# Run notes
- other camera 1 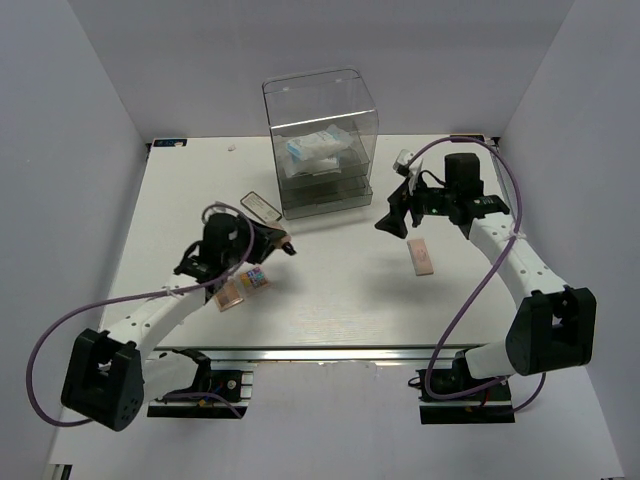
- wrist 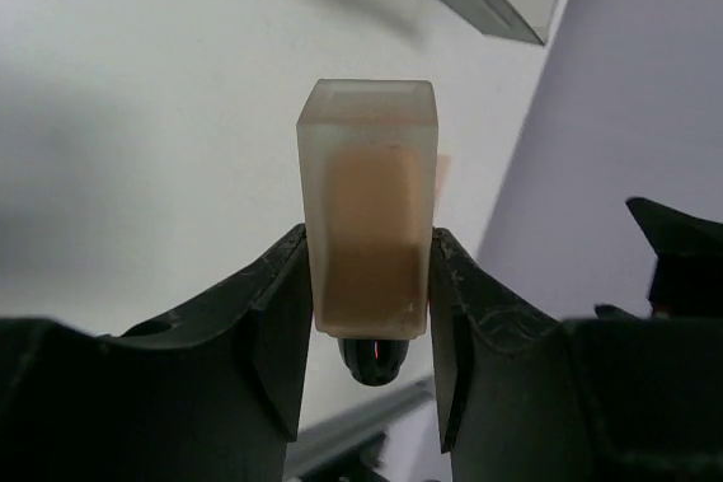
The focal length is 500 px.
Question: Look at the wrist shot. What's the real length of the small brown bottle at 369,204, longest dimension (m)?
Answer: approximately 0.073 meters

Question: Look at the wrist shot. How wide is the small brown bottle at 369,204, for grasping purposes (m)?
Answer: approximately 0.032 meters

